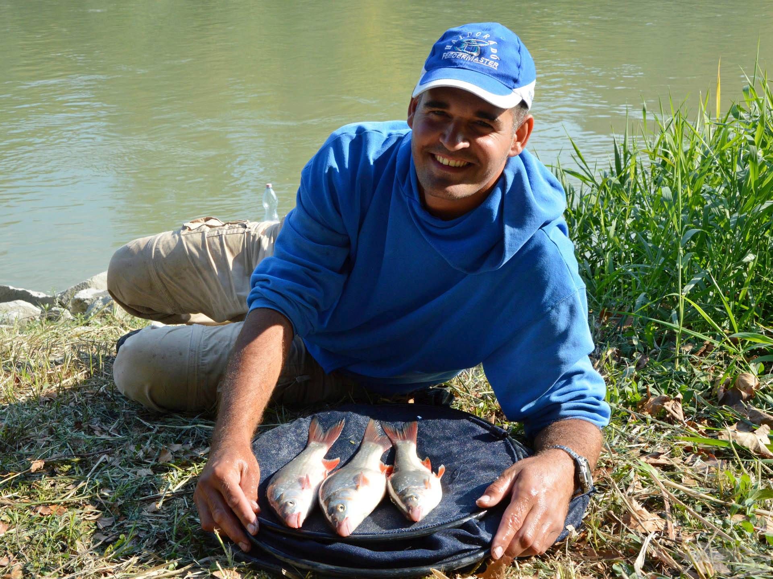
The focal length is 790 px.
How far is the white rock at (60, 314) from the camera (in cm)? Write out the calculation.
Opposite edges: (44, 315), (72, 315)
Actual size ~ 18.8 cm
Size in pixels = 72 - 44 = 28 px
Depth = focal length * actual size / size in pixels = 790 * 18.8 / 28 = 530.4 cm
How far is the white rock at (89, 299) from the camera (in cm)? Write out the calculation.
Opposite edges: (69, 309), (107, 290)
Actual size ~ 30.1 cm
Size in pixels = sqrt((107 - 69)**2 + (309 - 290)**2) = 42 px
Depth = focal length * actual size / size in pixels = 790 * 30.1 / 42 = 566.2 cm
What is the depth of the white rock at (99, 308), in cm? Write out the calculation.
Opposite edges: (86, 309), (117, 306)
Actual size ~ 20.6 cm
Size in pixels = sqrt((117 - 86)**2 + (309 - 306)**2) = 31 px
Depth = focal length * actual size / size in pixels = 790 * 20.6 / 31 = 525.0 cm
